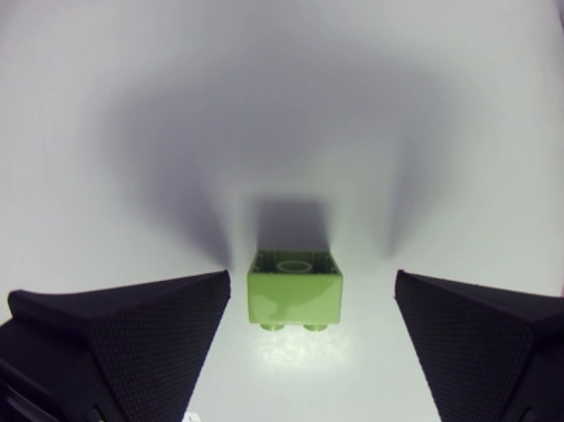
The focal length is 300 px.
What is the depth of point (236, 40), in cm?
11.3
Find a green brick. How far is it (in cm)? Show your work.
Position in the image: (296, 289)
Endpoints: (246, 289), (341, 291)
Size in pixels = sqrt((341 - 246)**2 + (291 - 289)**2) = 95 px
Real size ~ 3.1 cm
Depth = focal length * real size / size in pixels = 300 * 3.1 / 95 = 9.8 cm
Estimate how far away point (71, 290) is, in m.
0.12
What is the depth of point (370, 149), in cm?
12.3
